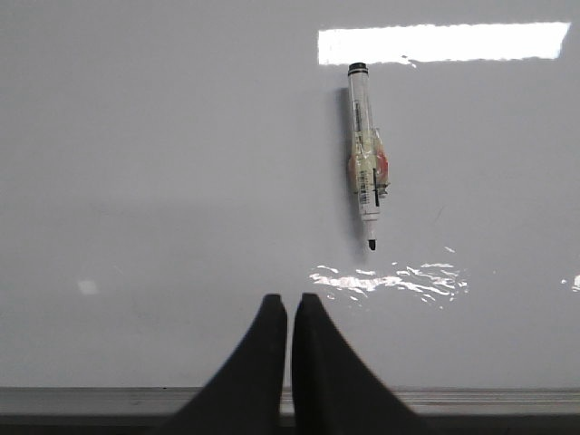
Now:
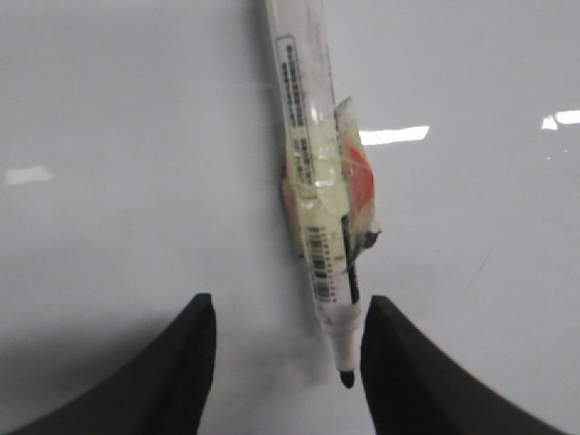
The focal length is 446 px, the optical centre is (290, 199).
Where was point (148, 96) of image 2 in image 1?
[296, 125]
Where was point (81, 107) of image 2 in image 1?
[270, 127]
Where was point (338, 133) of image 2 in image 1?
[374, 137]
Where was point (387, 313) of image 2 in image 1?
on the gripper
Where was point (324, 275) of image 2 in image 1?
[365, 191]
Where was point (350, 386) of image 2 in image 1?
[373, 249]
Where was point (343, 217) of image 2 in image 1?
[374, 168]
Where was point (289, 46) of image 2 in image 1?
[357, 103]
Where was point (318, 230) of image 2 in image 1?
[363, 172]
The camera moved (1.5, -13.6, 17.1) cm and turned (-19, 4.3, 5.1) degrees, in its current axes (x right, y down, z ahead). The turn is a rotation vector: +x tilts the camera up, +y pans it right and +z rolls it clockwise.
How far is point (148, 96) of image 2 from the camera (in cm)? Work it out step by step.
In image 1: (296, 125)
Lens distortion: small
Corrected for the turn = (296, 125) rotated by (19, -4.3, -5.1) degrees = (246, -41)
Disparity in y = -41 - 96 = -137 px
Pixels from centre = -41 - 199 = -240 px
Depth = (focal length * move down - pixels from centre * move ahead) / disparity = (446 * (-13.6) - (-240) * 17.1) / (-137) = (-6065.6 - (-4104)) / (-137) = -1961.6 / (-137) = 14.3 cm
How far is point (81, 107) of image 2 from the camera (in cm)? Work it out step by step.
In image 1: (270, 127)
Lens distortion: small
Corrected for the turn = (270, 127) rotated by (19, -4.3, -5.1) degrees = (217, -37)
Disparity in y = -37 - 107 = -144 px
Pixels from centre = -37 - 199 = -236 px
Depth = (focal length * move down - pixels from centre * move ahead) / disparity = (446 * (-13.6) - (-236) * 17.1) / (-144) = (-6065.6 - (-4035.6)) / (-144) = -2030 / (-144) = 14.1 cm
